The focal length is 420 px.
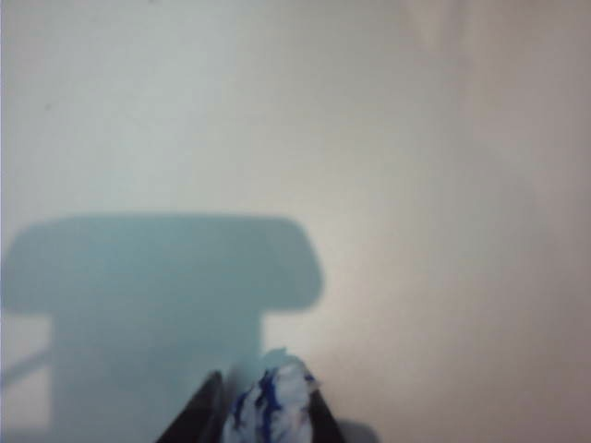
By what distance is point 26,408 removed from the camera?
11.1 cm

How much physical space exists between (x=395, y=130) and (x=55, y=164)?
100 millimetres

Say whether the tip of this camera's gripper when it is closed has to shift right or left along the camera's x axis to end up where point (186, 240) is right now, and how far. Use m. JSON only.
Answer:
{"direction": "left", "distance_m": 0.024}

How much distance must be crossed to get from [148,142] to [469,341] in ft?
0.36

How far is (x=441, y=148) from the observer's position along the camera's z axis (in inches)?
5.12

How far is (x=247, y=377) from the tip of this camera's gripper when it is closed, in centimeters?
2.2

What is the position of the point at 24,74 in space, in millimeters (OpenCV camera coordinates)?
(-81, -43, 123)

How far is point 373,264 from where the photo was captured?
0.12 meters

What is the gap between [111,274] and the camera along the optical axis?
0.384ft

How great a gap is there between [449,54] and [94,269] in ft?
0.41

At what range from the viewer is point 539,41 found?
0.14m

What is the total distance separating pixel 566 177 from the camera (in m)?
0.13

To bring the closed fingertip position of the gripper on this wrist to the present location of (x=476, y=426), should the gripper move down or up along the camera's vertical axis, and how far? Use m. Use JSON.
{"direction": "down", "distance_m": 0.020}

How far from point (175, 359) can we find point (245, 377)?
2.0 centimetres

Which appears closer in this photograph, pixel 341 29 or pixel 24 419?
pixel 24 419

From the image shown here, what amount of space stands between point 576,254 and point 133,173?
13.4cm

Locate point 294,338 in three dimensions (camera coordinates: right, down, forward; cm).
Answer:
(-0.3, 3.3, 11.9)

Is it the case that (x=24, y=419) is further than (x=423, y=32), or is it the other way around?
(x=423, y=32)

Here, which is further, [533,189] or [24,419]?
[533,189]

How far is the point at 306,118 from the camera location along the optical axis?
12.8cm

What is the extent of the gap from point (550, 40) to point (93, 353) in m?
0.17

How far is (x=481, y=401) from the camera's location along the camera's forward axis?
12.0 cm

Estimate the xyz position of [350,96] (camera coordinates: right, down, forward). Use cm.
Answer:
(1.5, -3.9, 13.0)

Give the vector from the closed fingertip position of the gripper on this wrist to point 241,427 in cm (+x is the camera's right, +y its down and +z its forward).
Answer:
(-0.6, 1.2, 0.8)

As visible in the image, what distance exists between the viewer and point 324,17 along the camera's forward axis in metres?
0.13
